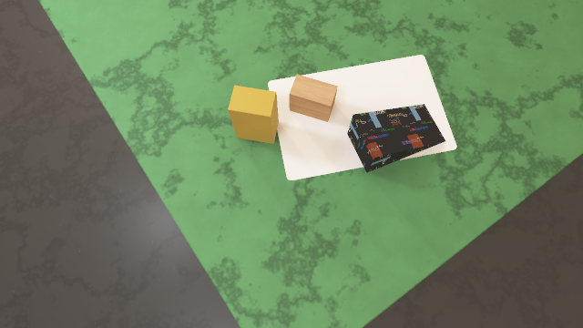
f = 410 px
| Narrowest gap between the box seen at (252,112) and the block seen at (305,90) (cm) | 3.1cm |
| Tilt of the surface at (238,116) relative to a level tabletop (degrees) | 89 deg |
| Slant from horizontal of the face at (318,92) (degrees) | 0 deg |
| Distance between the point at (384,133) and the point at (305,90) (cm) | 15.6cm |
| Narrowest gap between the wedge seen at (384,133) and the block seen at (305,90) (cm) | 4.2cm |
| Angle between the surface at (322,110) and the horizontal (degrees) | 90 deg |
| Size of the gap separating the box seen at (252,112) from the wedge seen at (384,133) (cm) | 13.0cm |
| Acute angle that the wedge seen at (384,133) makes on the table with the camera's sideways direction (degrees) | 22 deg |
